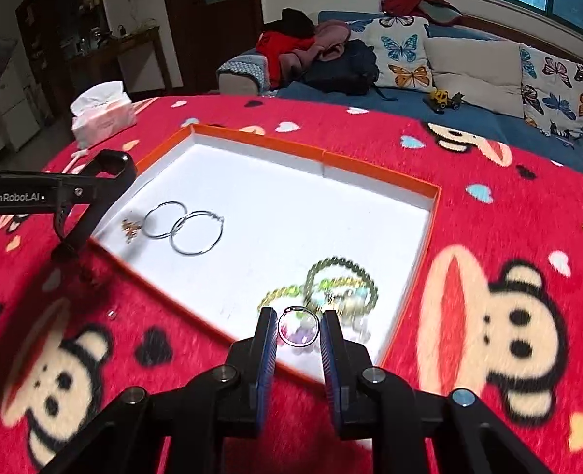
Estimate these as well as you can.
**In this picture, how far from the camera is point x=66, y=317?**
About 203 millimeters.

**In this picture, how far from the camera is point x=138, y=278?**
About 198 millimeters.

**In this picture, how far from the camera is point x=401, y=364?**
About 170 millimeters.

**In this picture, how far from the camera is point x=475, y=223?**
About 239 millimeters.

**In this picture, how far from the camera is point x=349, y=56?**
About 1230 millimeters.

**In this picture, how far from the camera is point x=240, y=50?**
About 2055 millimeters.

